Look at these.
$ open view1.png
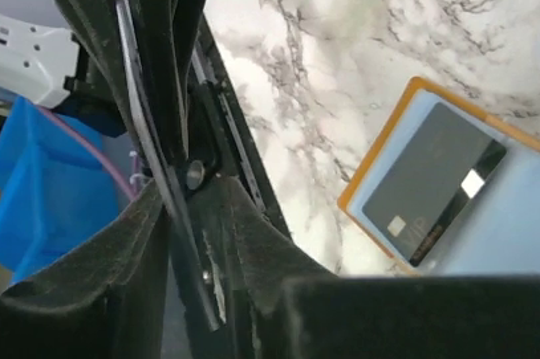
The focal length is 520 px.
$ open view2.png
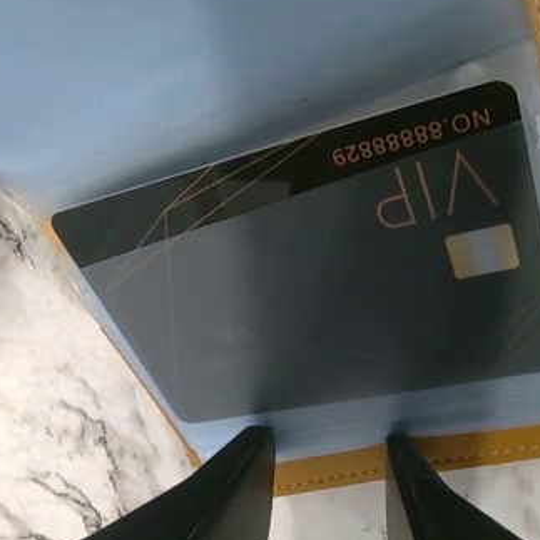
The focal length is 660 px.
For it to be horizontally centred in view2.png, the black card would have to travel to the left.
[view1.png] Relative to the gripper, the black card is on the right.
